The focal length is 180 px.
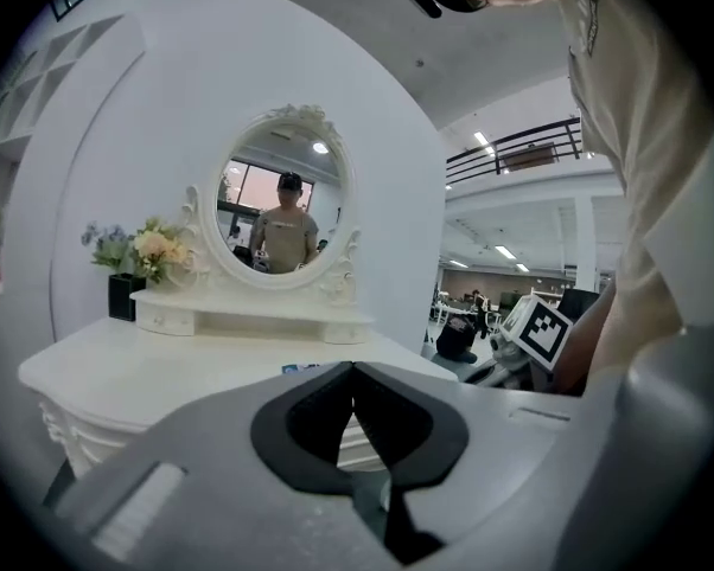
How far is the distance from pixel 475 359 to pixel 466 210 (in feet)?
8.47

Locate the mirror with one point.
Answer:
[282, 218]

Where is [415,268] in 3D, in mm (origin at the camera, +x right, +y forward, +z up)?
(330, 975, 95)

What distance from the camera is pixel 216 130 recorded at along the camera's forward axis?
387mm

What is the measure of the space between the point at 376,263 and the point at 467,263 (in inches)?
186.69

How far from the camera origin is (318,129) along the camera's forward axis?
563mm

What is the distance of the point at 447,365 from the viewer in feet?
8.18

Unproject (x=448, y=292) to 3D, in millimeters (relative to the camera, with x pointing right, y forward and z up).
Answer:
(2549, 4678, -199)

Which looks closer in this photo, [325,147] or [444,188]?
[325,147]

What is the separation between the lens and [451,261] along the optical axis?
4.46 metres

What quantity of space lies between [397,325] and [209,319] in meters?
0.85

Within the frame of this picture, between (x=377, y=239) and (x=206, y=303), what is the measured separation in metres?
0.69

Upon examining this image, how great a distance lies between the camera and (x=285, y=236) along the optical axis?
2.005ft

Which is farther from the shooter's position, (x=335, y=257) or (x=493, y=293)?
(x=493, y=293)

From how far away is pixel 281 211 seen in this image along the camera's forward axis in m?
0.60

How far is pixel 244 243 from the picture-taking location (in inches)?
21.49

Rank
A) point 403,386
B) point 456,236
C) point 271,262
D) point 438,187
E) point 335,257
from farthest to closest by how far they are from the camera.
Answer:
point 456,236 > point 438,187 > point 335,257 > point 271,262 > point 403,386

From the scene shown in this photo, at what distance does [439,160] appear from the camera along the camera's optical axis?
3.342 feet
